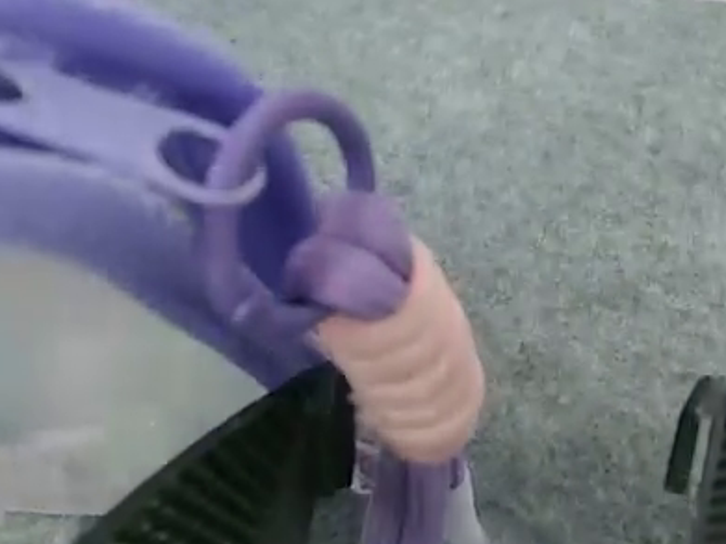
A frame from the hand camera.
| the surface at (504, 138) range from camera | 330 millimetres |
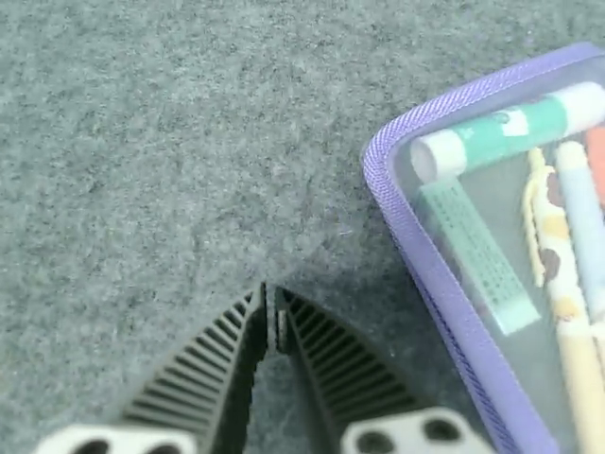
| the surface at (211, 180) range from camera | 181 millimetres |
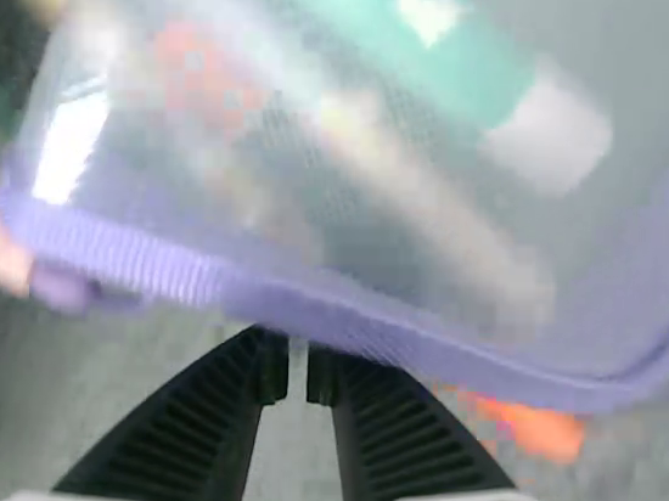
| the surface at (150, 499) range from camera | 78 millimetres |
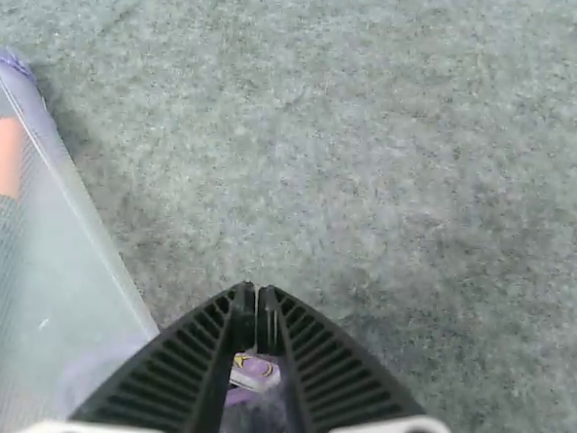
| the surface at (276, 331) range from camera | 114 millimetres |
